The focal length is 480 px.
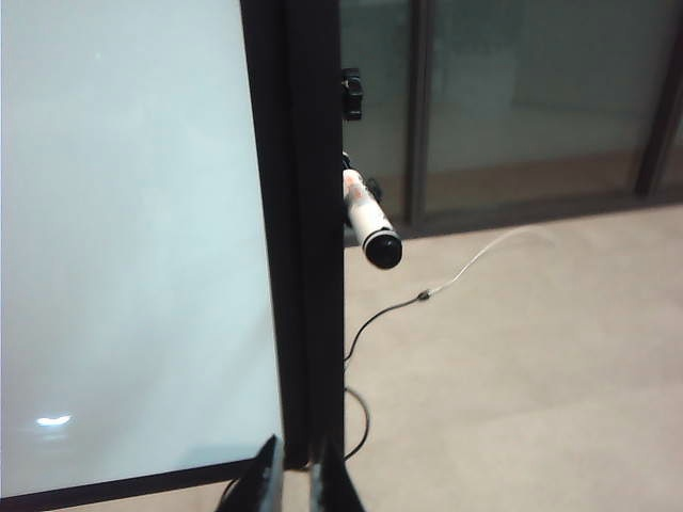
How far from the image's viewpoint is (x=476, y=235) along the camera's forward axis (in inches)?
79.87

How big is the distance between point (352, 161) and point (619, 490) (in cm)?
125.6

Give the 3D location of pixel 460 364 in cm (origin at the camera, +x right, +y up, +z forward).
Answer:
(32.0, -31.2, 137.8)

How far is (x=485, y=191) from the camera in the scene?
1.949 m

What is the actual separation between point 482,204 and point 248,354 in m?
1.833

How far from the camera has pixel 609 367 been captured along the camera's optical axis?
4.445ft

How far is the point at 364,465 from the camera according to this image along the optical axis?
3.587ft

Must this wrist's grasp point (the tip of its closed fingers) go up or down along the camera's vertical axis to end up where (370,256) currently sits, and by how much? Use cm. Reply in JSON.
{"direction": "up", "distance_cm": 3.6}

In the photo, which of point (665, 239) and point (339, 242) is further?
point (665, 239)

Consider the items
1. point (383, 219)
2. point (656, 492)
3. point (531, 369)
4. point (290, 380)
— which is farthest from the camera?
point (531, 369)

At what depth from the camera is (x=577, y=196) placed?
2.065m

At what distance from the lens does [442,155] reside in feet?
5.981

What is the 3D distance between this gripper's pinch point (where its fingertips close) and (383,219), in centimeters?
12.5

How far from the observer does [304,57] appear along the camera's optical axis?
18.9 centimetres

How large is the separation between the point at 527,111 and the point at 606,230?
0.647 m

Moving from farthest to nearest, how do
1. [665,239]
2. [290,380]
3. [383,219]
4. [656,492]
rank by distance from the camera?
[665,239]
[656,492]
[290,380]
[383,219]

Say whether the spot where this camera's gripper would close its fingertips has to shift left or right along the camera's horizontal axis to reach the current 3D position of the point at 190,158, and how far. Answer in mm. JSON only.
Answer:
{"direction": "left", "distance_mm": 60}

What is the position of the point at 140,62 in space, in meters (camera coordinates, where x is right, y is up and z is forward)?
(-0.081, 0.075, 0.191)

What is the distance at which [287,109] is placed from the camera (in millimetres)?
201

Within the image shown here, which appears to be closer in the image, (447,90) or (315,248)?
(315,248)

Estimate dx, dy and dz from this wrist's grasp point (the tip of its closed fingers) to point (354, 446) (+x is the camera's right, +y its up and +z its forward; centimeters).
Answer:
(2.6, -41.3, 104.5)

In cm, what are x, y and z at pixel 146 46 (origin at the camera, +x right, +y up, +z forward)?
(-7.8, 8.1, 18.9)

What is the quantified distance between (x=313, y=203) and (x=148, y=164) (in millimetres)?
72

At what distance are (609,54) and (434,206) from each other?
0.817 metres

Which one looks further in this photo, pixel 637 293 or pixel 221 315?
pixel 637 293

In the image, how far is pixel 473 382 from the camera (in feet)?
4.309

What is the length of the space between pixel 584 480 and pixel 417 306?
2.323 feet
